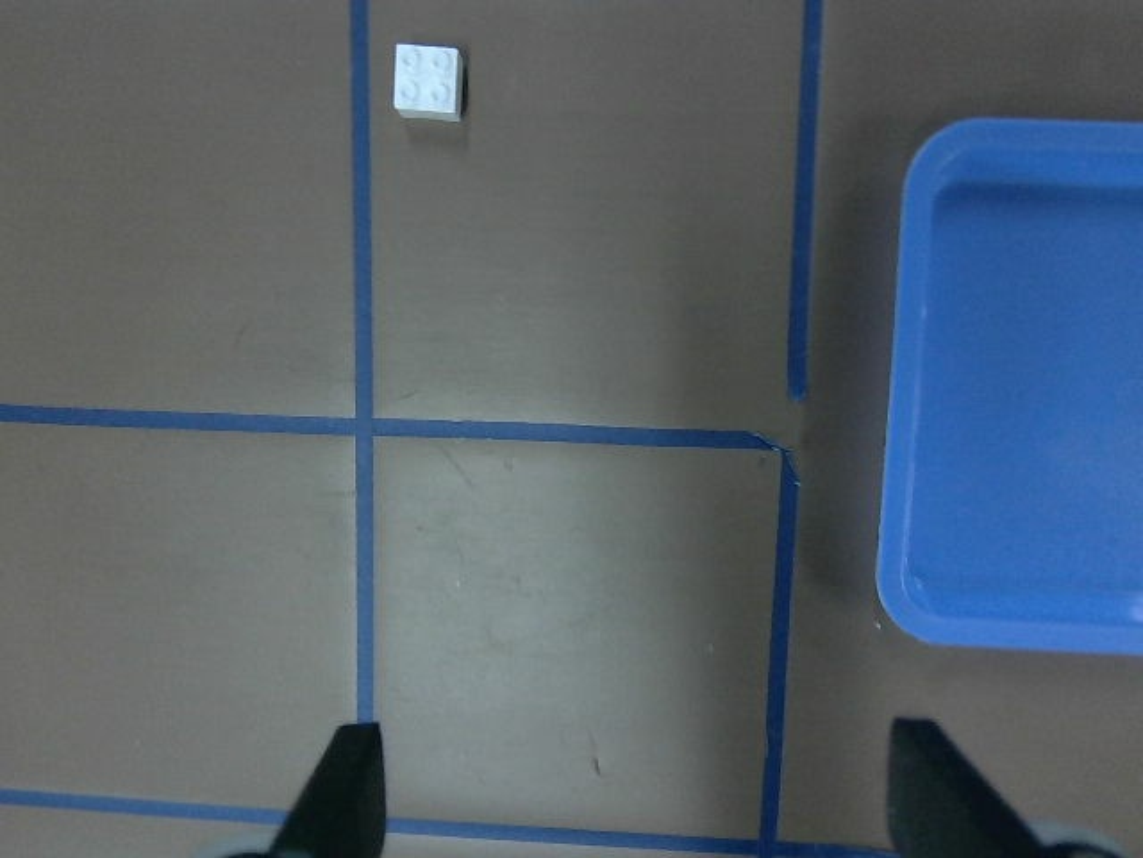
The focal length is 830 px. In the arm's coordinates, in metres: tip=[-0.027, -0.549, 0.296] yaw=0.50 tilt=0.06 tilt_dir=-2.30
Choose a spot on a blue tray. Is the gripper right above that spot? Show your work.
Blue tray: at (1013, 451)
Spot straight below the gripper: (627, 464)
Offset right in the picture ≈ 0.211 m
Offset up in the picture ≈ 0.008 m
Picture right, in the arm's axes = (cos(yaw), sin(yaw)) = (cos(0.50), sin(0.50)) = (0.878, 0.479)
Picture up, in the arm's axes = (-sin(yaw), cos(yaw)) = (-0.479, 0.878)
Move = offset right * picture right + offset up * picture up = 0.211 * (0.878, 0.479) + 0.008 * (-0.479, 0.878) = (0.181, 0.108) m
New position = tip + move = (-0.027, -0.549) + (0.181, 0.108) = (0.154, -0.441) m
Distance to move = sqrt(0.181^2 + 0.108^2) = 0.211 m
Lined up (within 0.02 m)? 0.211 >= 0.02, so no
